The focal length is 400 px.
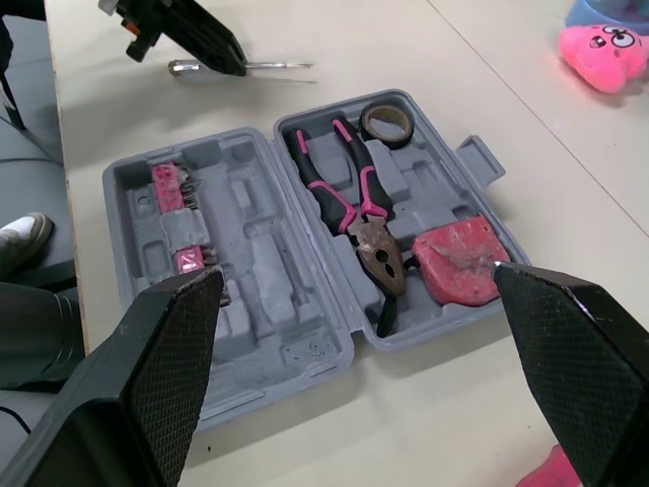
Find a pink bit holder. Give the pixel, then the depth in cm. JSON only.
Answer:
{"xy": [167, 190], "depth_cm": 28.8}

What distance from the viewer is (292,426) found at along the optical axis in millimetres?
224

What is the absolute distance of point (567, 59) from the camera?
37.9 centimetres

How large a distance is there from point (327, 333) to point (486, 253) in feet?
0.38

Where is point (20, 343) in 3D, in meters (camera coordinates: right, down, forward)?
(-0.307, 0.097, 0.399)

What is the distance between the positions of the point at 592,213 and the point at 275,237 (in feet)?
0.78

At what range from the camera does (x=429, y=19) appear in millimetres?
430

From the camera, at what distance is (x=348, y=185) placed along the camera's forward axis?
302 mm

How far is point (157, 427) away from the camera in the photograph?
64 millimetres

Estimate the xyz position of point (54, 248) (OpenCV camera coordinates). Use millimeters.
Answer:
(-680, 4, 993)

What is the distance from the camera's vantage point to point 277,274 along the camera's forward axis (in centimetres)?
25.5

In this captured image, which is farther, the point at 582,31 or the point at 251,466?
the point at 582,31

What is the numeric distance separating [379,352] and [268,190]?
0.14m

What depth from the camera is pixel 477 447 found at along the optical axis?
0.719 feet

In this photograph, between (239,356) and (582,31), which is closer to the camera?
(239,356)

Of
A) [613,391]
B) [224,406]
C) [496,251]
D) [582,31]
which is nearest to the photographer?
[613,391]

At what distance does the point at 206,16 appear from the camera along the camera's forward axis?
0.33m
